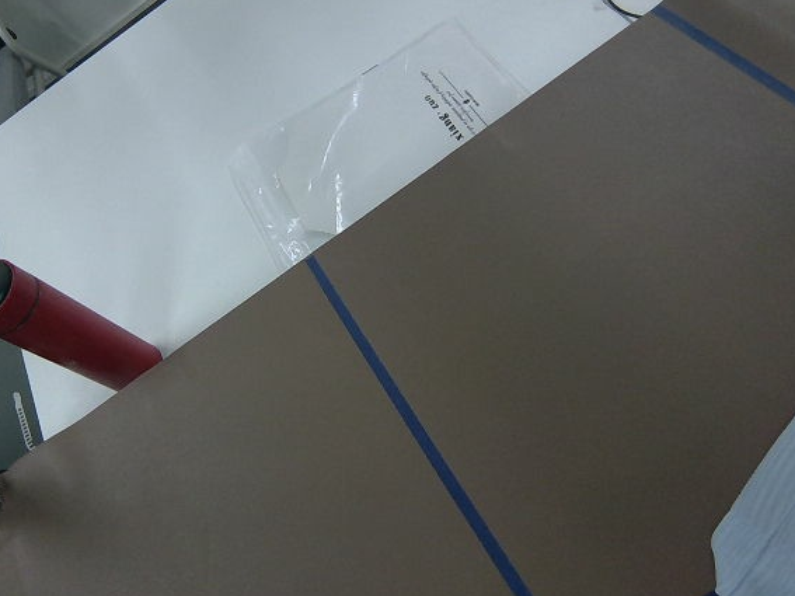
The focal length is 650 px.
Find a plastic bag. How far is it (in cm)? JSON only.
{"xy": [323, 166], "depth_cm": 80.4}
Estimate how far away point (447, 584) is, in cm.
45.7
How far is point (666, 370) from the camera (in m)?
0.47
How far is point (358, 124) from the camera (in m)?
0.81
